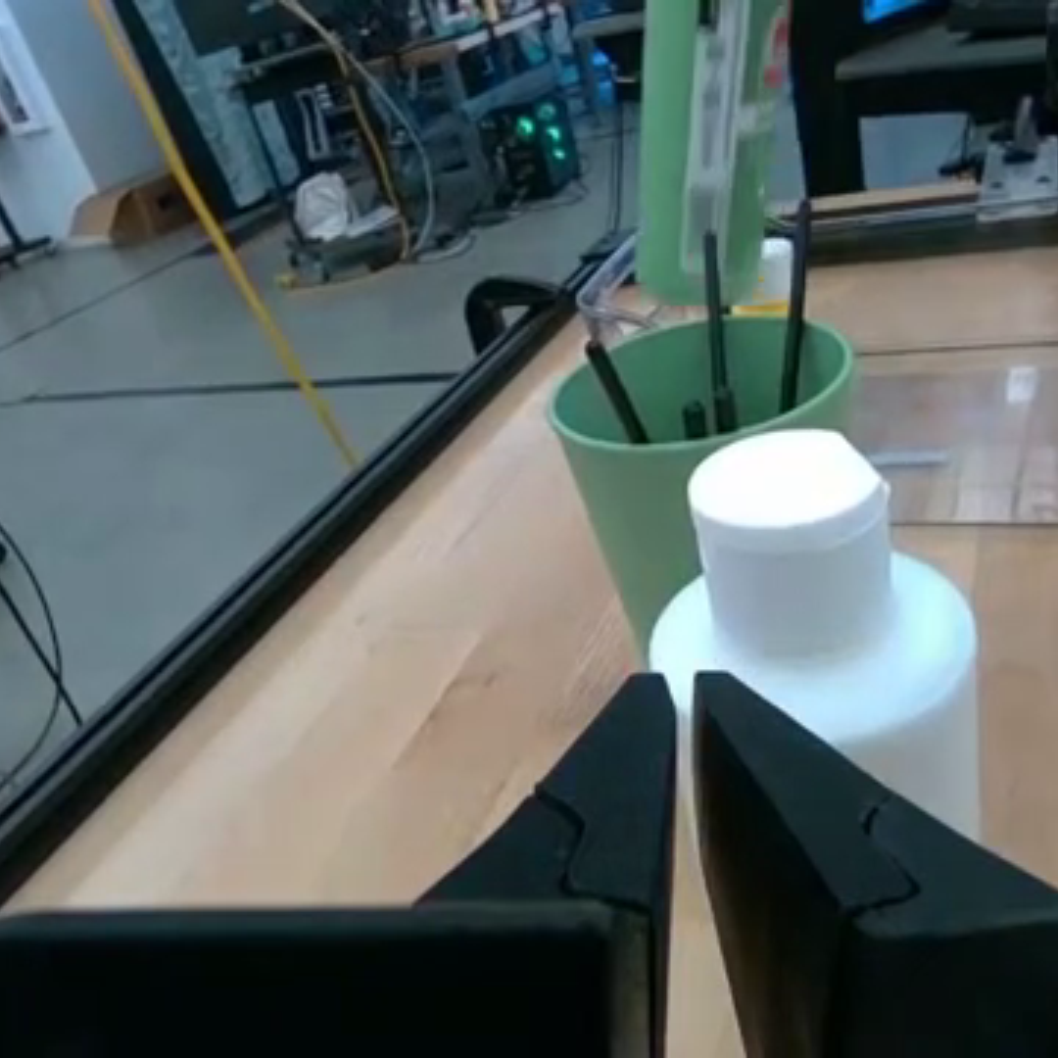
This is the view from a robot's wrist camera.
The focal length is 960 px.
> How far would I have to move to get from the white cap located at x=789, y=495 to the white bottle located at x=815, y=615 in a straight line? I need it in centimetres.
1.7 cm.
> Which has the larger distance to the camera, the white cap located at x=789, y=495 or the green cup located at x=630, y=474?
The green cup.
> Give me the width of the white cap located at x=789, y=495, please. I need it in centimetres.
2.5 cm.
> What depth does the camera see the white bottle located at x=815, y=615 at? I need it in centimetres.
13.1 cm.
